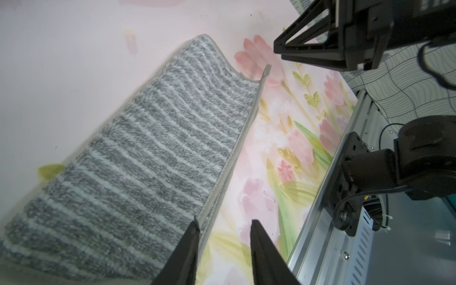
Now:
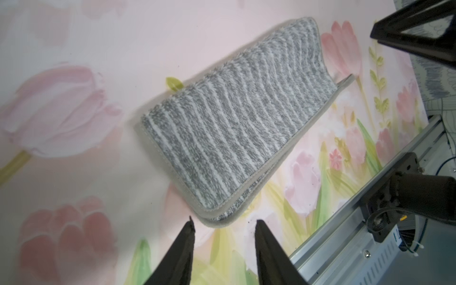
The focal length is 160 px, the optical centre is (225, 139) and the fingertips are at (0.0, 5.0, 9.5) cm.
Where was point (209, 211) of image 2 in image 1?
out of view
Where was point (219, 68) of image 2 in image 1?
[106, 128]
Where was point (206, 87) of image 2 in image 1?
[90, 160]
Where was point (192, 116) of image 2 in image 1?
[79, 203]
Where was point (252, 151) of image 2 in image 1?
[182, 200]
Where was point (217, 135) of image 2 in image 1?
[129, 205]
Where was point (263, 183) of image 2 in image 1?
[208, 231]
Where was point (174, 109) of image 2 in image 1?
[43, 209]
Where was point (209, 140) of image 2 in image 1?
[118, 219]
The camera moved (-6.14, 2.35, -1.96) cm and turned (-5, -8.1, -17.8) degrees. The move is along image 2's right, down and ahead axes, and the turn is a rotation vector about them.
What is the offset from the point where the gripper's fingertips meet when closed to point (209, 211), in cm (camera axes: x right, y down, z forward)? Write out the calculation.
In image 1: out of view, so can't triangulate
Depth by eye: about 15.0 cm
Right of the camera: about -1.5 cm
Down from the camera: about 6.4 cm
From the fingertips = (right, down, depth) - fingertips = (-1.5, 6.4, 15.0) - (0.0, 5.0, 9.5) = (-1.5, 1.4, 5.5) cm
Would the fingertips close on that exact spot? no
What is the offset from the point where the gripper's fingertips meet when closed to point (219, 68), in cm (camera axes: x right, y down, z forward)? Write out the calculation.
In image 1: (106, 128)
Lens distortion: small
Corrected for the turn = (106, 128) rotated by (5, 8.1, 17.8) degrees = (146, 85)
Disparity in x = 146 - 219 = -73 px
Pixels from centre = 146 - 225 = -79 px
Depth = (focal length * move right - pixels from centre * move ahead) / disparity = (160 * (-6.14) - (-79) * (-1.96)) / (-73) = (-982.4 - 154.84) / (-73) = -1137.24 / (-73) = 15.6 cm
Right of the camera: about -0.6 cm
Down from the camera: about -6.5 cm
From the fingertips = (right, down, depth) - fingertips = (-0.6, -6.5, 15.6) - (0.0, 5.0, 9.5) = (-0.6, -11.5, 6.1) cm
Would the fingertips close on that exact spot? no
